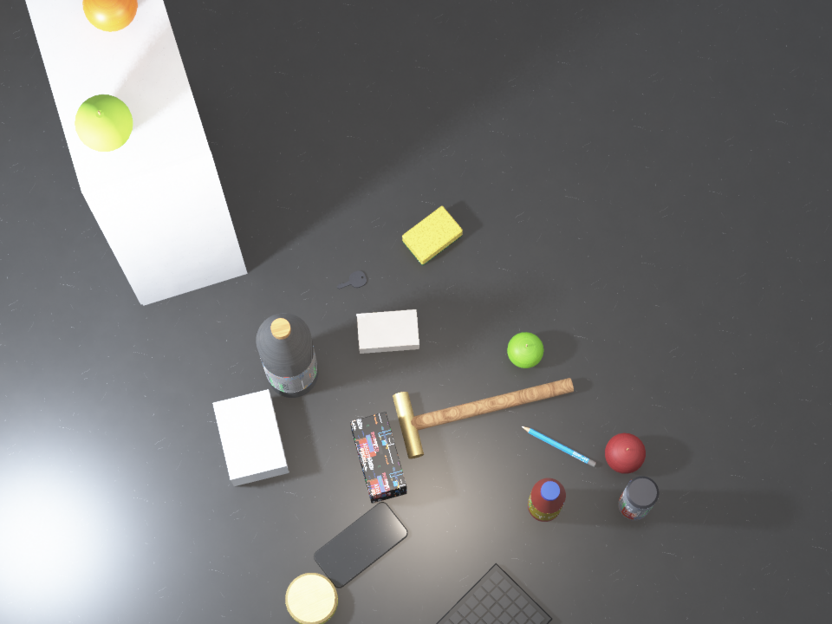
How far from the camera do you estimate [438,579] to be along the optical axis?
3.244 metres

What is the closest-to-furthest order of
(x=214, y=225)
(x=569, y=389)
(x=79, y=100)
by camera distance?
(x=79, y=100), (x=214, y=225), (x=569, y=389)

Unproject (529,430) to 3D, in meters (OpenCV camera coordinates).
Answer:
(0.190, 0.199, 3.299)

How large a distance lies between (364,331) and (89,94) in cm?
72.5

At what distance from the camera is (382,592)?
3.239m

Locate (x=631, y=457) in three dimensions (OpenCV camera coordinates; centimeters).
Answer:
(35.5, 23.9, 323.5)

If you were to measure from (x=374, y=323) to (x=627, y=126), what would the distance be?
57.5 centimetres

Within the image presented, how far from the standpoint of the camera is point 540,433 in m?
3.299

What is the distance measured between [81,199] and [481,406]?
0.786 m

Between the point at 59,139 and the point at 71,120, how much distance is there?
661 millimetres

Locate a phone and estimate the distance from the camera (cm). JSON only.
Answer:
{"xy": [360, 544], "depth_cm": 325.0}

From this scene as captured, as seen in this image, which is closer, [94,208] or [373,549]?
[94,208]

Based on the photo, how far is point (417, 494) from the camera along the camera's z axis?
3280 millimetres

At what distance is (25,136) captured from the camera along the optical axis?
11.286 feet

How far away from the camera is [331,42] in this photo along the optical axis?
3486 millimetres

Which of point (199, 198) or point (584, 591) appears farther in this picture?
point (584, 591)

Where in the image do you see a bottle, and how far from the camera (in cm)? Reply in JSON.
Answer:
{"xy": [546, 499], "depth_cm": 313.5}

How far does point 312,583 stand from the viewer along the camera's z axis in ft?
10.522

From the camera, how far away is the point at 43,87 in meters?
3.464
